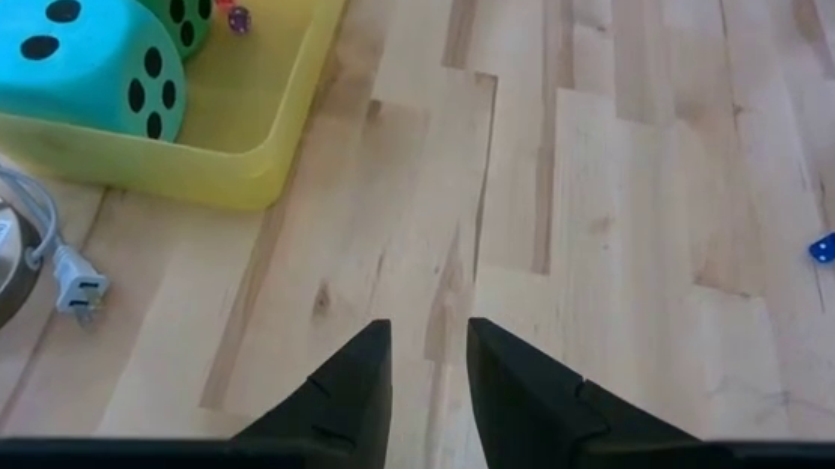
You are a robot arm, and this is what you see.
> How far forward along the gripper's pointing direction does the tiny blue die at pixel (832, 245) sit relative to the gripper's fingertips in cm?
17.9 centimetres
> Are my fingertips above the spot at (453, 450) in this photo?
Yes
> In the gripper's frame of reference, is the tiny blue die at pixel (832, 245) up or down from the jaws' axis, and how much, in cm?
Down: 4.1 centimetres
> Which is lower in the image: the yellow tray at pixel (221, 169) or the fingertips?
The fingertips
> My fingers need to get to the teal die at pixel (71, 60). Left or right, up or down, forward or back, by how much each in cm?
Left: 16.3 centimetres / up: 6.2 centimetres / forward: 15.2 centimetres
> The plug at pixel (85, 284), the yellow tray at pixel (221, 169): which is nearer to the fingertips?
The yellow tray
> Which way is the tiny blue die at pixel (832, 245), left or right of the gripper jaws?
Right
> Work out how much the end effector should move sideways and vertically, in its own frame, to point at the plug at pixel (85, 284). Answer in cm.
Left: 16.7 centimetres / down: 4.6 centimetres
